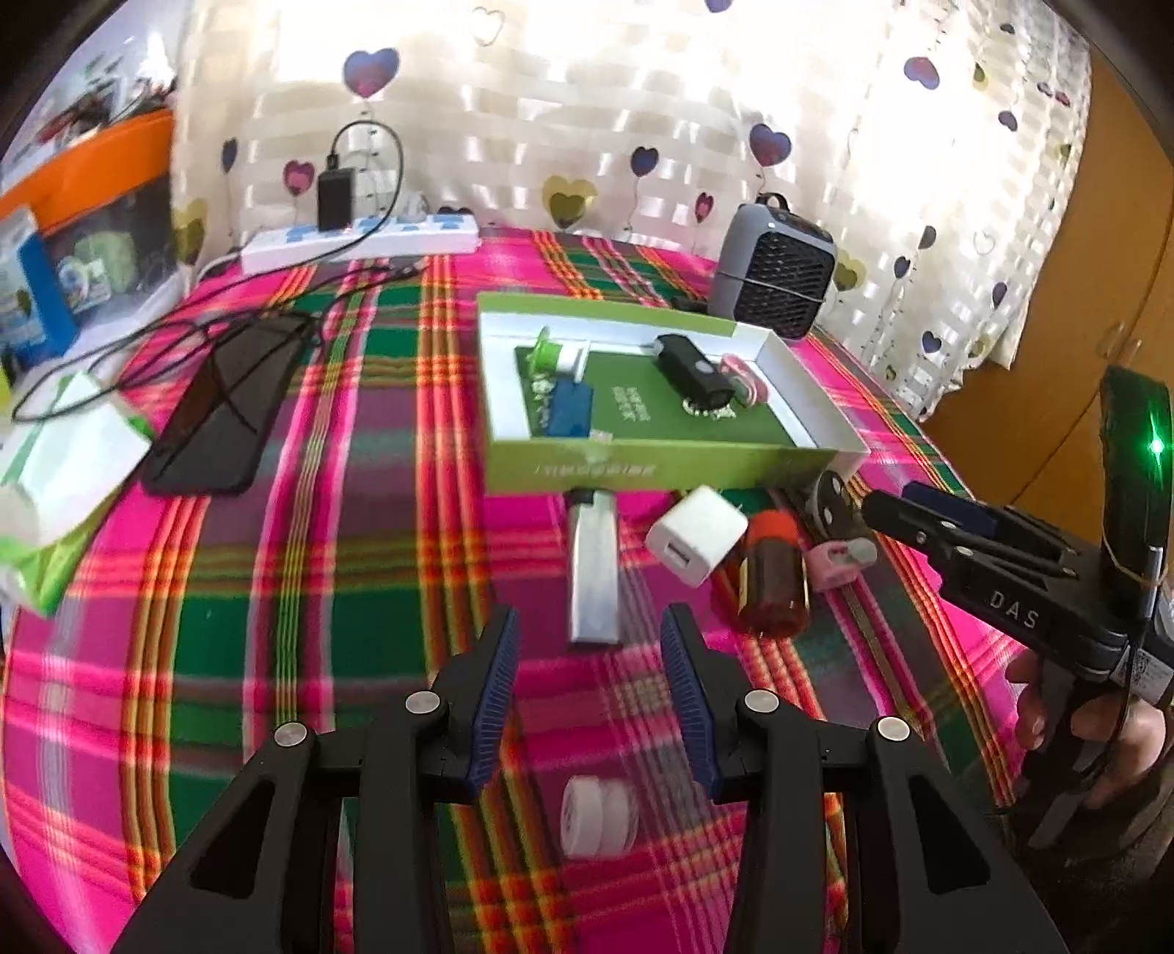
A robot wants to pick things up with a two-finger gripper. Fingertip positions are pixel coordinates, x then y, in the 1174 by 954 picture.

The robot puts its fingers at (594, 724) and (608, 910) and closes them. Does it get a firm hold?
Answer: Yes

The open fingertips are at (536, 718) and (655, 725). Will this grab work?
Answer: No

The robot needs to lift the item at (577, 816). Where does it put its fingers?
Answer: [[526, 813], [654, 820]]

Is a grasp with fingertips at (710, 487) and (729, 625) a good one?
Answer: No

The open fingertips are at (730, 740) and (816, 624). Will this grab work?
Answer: No

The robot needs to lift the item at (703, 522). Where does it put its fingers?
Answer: [[722, 652], [751, 512]]

